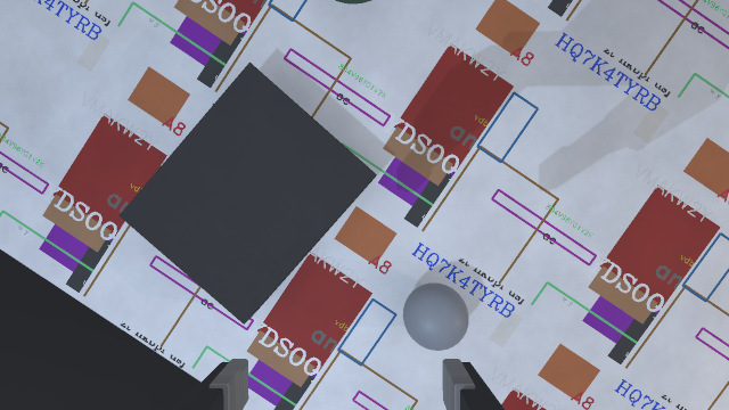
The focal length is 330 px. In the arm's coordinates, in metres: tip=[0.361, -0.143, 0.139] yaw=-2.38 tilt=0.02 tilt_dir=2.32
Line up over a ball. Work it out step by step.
Ball: pixel (435, 317)
Going straight down, the gripper lands at: (358, 276)
Gap right in the image ~ 0.062 m
Gap up in the image ~ -0.018 m
Image right, in the arm's axes = (cos(yaw), sin(yaw)) = (cos(-2.38), sin(-2.38)) = (-0.724, -0.690)
Image up, in the arm's axes = (-sin(yaw), cos(yaw)) = (0.690, -0.724)
Move = gap right * image right + gap up * image up = 0.062 * (-0.724, -0.690) + (-0.018) * (0.690, -0.724) = (-0.057, -0.030) m
Target = tip + move = (0.361, -0.143) + (-0.057, -0.030) = (0.304, -0.173) m
Distance to move = sqrt((-0.057)**2 + (-0.030)**2) = 0.064 m
Lined up to begin with (within 0.02 m)? 0.064 >= 0.02, so no
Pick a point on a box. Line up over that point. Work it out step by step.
Box: pixel (247, 194)
Going straight down, the gripper lands at: (358, 276)
Gap right in the image ~ -0.088 m
Gap up in the image ~ 0.077 m
Image right, in the arm's axes = (cos(yaw), sin(yaw)) = (cos(-2.38), sin(-2.38)) = (-0.724, -0.690)
Image up, in the arm's axes = (-sin(yaw), cos(yaw)) = (0.690, -0.724)
Move = gap right * image right + gap up * image up = -0.088 * (-0.724, -0.690) + 0.077 * (0.690, -0.724) = (0.117, 0.005) m
Target = tip + move = (0.361, -0.143) + (0.117, 0.005) = (0.478, -0.138) m
Distance to move = sqrt(0.117**2 + 0.005**2) = 0.117 m
Lined up to begin with (within 0.02 m)? 0.117 >= 0.02, so no
